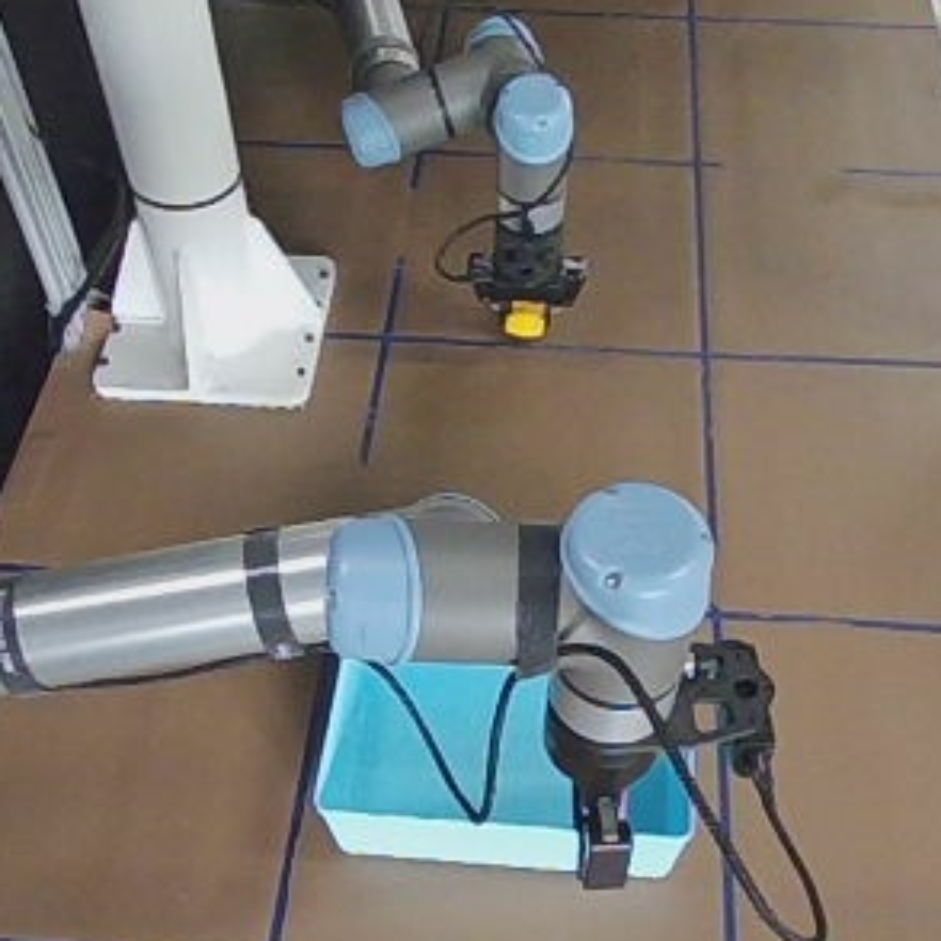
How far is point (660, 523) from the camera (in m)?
0.58
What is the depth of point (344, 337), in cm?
147.2
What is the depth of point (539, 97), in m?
1.17
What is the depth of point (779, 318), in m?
1.51
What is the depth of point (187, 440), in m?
1.38
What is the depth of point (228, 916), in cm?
104.9
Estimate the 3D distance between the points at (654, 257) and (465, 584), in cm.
112.6
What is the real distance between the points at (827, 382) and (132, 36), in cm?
85.6
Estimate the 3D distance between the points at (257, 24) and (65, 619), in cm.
155.6
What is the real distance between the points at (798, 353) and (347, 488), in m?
0.59
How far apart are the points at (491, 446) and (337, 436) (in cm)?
18.0
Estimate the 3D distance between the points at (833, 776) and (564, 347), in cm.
64.7
